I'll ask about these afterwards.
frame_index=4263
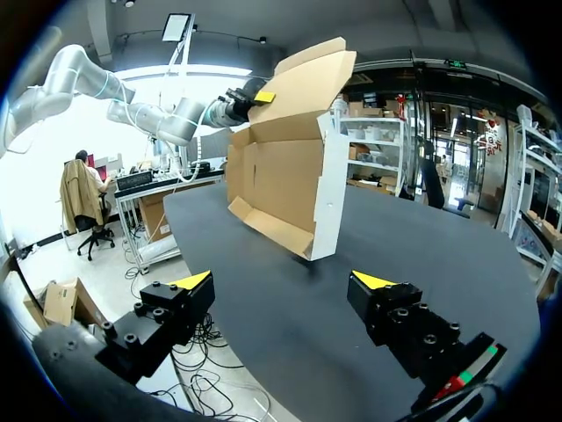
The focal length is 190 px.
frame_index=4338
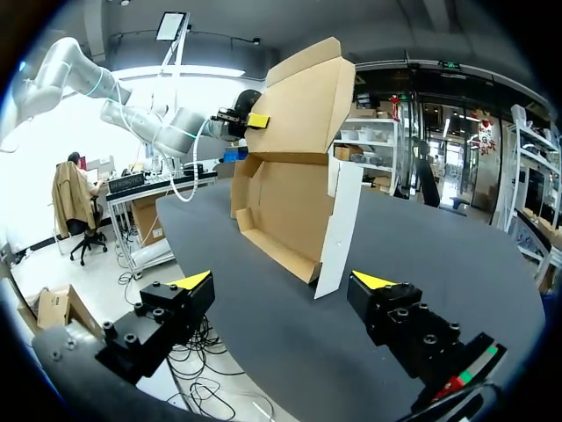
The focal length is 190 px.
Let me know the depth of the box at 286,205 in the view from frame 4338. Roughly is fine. The scene depth at the box at 286,205 in the view from frame 4338 is 30 cm.
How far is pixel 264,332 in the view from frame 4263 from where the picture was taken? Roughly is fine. The distance between the lens and pixel 264,332 in the view from frame 4263 is 15 cm.
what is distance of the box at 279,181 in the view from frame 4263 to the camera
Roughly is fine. The box at 279,181 in the view from frame 4263 has a depth from the camera of 33 cm.
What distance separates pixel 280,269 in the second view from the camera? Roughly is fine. Pixel 280,269 in the second view appears at a camera distance of 25 cm.
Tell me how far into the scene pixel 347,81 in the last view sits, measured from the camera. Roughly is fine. The estimated depth of pixel 347,81 in the last view from the camera is 16 cm.
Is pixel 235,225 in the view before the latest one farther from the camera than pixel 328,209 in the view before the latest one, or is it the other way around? In terms of distance to the camera, between pixel 235,225 in the view before the latest one and pixel 328,209 in the view before the latest one the larger belongs to pixel 235,225 in the view before the latest one.
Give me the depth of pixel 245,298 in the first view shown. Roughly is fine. Seen from the camera, pixel 245,298 in the first view shown lies at a depth of 20 cm.
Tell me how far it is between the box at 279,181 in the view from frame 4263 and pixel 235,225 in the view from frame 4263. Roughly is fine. The straight-line distance between the box at 279,181 in the view from frame 4263 and pixel 235,225 in the view from frame 4263 is 15 cm.
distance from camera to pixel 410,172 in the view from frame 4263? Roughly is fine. The z-distance from the camera to pixel 410,172 in the view from frame 4263 is 222 cm.
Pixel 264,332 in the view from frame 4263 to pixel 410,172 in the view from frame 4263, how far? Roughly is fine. The segment joining pixel 264,332 in the view from frame 4263 and pixel 410,172 in the view from frame 4263 has a length of 290 cm.
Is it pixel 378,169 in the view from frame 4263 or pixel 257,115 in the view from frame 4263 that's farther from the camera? Out of pixel 378,169 in the view from frame 4263 and pixel 257,115 in the view from frame 4263, the one further from the camera is pixel 378,169 in the view from frame 4263.
